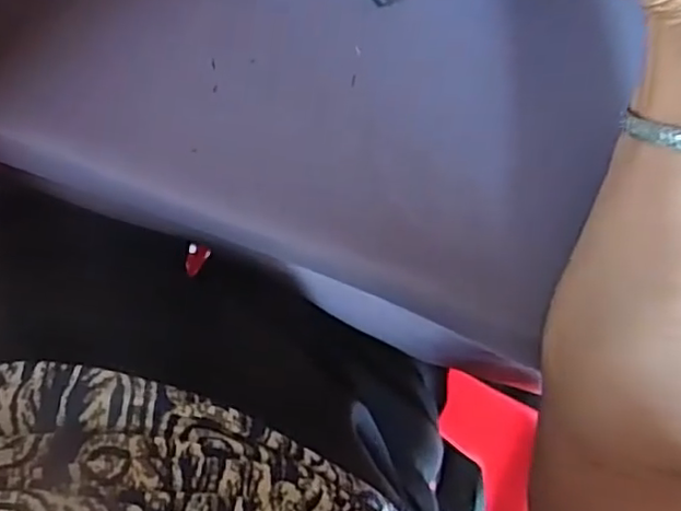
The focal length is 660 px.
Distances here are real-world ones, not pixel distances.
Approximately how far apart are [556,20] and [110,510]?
0.29m

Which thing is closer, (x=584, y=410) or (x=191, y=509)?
(x=191, y=509)

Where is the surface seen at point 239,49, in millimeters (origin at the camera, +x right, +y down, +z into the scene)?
(-46, -93, 290)

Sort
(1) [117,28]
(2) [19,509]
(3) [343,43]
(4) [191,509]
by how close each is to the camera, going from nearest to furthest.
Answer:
(2) [19,509]
(4) [191,509]
(1) [117,28]
(3) [343,43]

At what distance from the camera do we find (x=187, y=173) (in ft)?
0.94

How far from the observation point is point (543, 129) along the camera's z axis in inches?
13.26

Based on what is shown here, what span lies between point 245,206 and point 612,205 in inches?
6.18

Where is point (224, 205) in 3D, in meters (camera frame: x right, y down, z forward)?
(-0.053, -0.023, 0.294)

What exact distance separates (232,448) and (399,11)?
0.21 meters

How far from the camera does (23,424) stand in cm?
24.5

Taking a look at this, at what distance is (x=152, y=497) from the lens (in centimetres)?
23.1

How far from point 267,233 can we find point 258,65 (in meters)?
0.08

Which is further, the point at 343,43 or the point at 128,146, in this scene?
the point at 343,43

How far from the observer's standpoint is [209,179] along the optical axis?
28.9 cm

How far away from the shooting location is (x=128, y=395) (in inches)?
10.04

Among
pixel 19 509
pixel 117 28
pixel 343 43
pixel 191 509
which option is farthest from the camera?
pixel 343 43

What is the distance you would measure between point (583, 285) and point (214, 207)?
0.551 ft

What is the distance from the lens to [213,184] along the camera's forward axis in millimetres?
290

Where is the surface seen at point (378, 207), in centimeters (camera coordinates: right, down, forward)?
(1.6, -2.3, 31.5)

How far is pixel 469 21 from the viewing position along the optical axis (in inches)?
12.70

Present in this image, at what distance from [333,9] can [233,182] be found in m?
0.09

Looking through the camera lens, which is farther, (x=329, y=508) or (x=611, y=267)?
(x=611, y=267)

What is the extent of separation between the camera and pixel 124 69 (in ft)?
0.89
